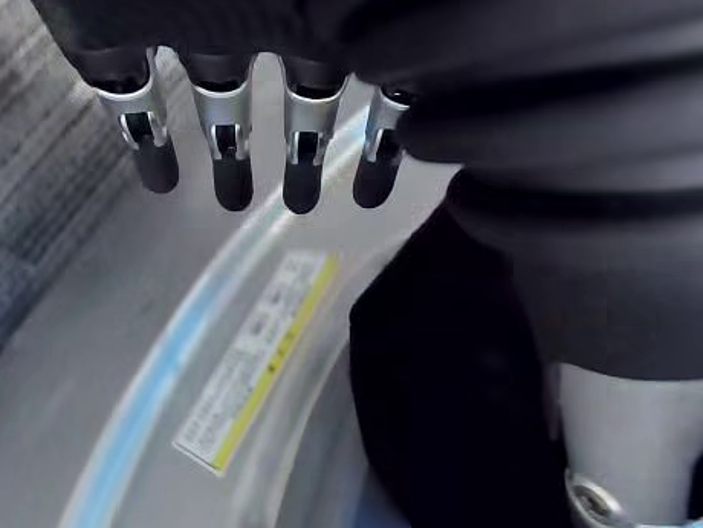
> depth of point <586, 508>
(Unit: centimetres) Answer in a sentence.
The depth is 8.5 cm.
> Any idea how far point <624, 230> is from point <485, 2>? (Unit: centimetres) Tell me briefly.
About 3.0 cm apart.
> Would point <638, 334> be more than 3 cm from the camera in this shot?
yep
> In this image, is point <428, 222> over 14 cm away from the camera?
yep
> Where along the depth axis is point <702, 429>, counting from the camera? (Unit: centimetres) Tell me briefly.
About 6.8 cm.
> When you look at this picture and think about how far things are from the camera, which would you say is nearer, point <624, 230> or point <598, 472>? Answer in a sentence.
Pretty sure it's point <624, 230>.
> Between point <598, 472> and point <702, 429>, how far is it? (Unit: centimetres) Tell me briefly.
Looks like 1.8 cm.
